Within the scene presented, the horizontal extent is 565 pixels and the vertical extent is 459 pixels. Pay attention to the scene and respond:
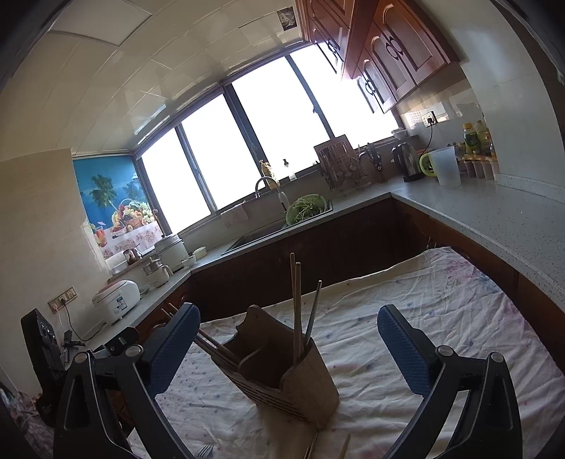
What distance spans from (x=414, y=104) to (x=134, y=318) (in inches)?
87.50

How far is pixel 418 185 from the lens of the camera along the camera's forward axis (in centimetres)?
94.6

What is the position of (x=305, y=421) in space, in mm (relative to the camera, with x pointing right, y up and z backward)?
(25, -236, -215)

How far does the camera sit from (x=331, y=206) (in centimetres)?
136.5

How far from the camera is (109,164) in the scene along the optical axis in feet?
5.280

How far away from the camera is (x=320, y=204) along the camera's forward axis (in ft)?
4.691

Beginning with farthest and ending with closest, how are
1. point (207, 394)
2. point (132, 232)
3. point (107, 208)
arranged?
point (132, 232) → point (107, 208) → point (207, 394)

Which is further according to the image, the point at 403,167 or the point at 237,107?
the point at 237,107

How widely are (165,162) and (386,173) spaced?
7.196ft

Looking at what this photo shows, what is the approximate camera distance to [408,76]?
657 mm

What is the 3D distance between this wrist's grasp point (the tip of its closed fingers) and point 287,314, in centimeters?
42.9

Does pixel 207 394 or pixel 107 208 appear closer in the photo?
pixel 207 394

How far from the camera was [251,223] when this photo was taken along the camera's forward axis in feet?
6.131

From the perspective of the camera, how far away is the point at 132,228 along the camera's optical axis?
1.769 m

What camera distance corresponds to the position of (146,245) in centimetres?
189.6

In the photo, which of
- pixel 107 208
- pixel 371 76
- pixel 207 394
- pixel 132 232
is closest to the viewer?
pixel 207 394

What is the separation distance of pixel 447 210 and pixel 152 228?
2.492 m

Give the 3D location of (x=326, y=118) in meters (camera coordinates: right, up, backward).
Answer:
(0.350, 1.089, -1.674)

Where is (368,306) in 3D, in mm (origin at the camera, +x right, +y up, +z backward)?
(177, -139, -434)

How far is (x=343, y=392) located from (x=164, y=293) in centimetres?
124.1

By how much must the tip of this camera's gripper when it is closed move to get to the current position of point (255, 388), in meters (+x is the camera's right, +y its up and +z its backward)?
(-0.041, -0.152, -0.103)

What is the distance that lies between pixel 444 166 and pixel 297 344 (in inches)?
35.59

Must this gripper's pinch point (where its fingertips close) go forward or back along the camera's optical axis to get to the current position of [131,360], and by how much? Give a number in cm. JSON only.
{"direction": "back", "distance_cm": 7.1}

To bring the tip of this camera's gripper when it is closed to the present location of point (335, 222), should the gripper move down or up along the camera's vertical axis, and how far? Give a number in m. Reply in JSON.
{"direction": "up", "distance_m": 0.146}

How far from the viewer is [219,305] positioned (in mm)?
1533

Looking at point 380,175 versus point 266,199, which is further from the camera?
point 266,199

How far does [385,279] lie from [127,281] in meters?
1.462
